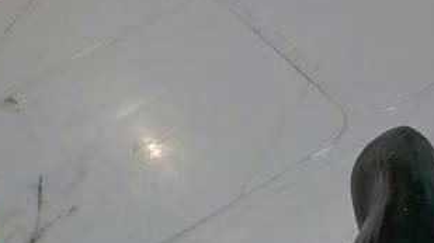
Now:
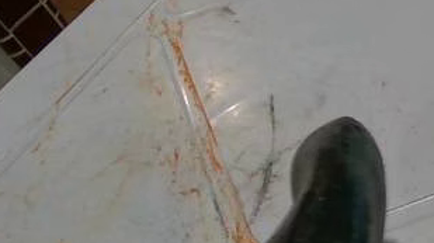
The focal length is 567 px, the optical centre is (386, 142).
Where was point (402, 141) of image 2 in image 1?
[143, 199]
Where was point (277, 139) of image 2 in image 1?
[41, 217]
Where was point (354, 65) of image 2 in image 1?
[113, 135]
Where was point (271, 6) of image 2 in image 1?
[50, 91]
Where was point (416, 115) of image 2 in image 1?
[157, 174]
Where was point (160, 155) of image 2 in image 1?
out of view
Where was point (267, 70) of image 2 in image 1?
[39, 154]
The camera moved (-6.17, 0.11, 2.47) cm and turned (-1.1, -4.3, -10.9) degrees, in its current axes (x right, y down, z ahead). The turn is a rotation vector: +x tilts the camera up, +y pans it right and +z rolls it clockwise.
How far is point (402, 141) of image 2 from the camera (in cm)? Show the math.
In image 1: (143, 199)
Lens distortion: small
With the camera's turn undone = (143, 199) rotated by (1.1, 4.3, 10.9) degrees = (187, 145)
Shift in x = 187 - 402 = -215 px
Pixels from centre = 187 - 386 = -199 px
Depth = (focal length × move right - pixels from centre × move ahead) / shift = (567 × (-6.17) - (-199) × 2.47) / (-215) = (-3498.39 - (-491.53)) / (-215) = -3006.86 / (-215) = 14.0 cm
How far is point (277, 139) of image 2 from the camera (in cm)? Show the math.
In image 1: (41, 217)
Lens distortion: small
With the camera's turn undone = (41, 217) rotated by (1.1, 4.3, 10.9) degrees = (91, 143)
Shift in x = 91 - 277 = -186 px
Pixels from centre = 91 - 386 = -295 px
Depth = (focal length × move right - pixels from centre × move ahead) / shift = (567 × (-6.17) - (-295) × 2.47) / (-186) = (-3498.39 - (-728.65)) / (-186) = -2769.74 / (-186) = 14.9 cm
